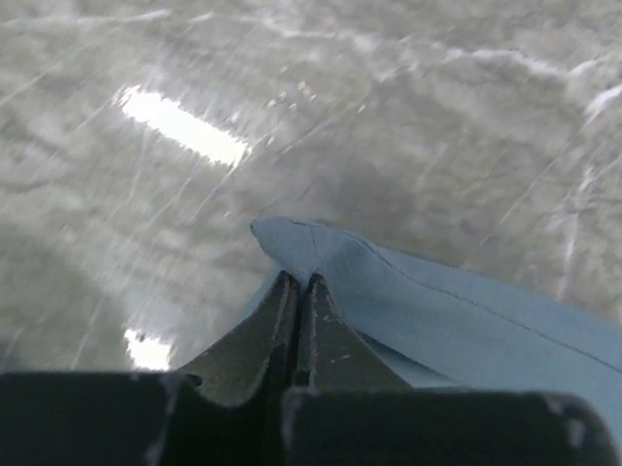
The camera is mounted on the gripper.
The depth of the spot at column 556, row 289 is 21.4 cm.
Relative to the camera, the spot at column 222, row 319 sits at a depth of 20.2 cm.
From where the picture was taken, the spot at column 204, row 133 is about 19.4 cm away.
